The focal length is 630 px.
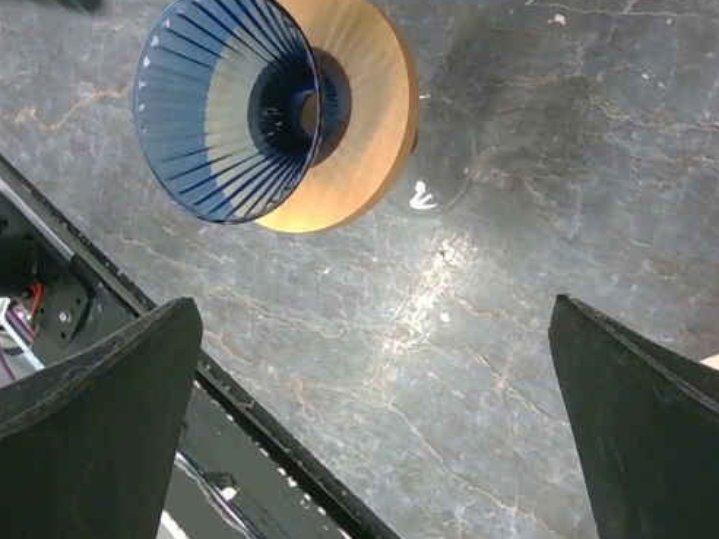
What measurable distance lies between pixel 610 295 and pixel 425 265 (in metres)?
0.121

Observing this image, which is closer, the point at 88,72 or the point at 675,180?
the point at 675,180

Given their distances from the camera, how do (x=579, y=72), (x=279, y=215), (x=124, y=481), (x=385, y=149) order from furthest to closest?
1. (x=579, y=72)
2. (x=279, y=215)
3. (x=385, y=149)
4. (x=124, y=481)

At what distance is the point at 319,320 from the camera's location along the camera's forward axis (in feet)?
1.565

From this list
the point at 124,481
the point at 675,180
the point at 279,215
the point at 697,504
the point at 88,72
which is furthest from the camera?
the point at 88,72

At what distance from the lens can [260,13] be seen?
254 mm

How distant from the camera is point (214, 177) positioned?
28.8cm

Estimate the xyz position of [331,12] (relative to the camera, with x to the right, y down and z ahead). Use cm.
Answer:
(-1.3, -12.2, 29.3)

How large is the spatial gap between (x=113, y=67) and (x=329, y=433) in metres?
0.389

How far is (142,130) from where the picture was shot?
27.6cm

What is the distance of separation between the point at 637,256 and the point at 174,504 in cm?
42.7

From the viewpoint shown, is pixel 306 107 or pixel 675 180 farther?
pixel 675 180

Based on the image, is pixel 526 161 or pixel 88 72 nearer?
pixel 526 161

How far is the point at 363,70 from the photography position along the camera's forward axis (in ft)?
0.936

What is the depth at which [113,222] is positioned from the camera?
591mm

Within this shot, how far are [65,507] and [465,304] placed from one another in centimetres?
34.6

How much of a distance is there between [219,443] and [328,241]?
19.6 centimetres

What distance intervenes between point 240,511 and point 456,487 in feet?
0.632

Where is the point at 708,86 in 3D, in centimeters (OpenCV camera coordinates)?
(19.5, -10.2, 34.0)

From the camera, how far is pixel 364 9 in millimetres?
284

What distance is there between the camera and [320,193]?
29.9cm

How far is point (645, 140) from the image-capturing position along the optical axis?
35.8 centimetres

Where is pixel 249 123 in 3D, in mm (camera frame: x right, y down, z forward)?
(-56, -74, 317)
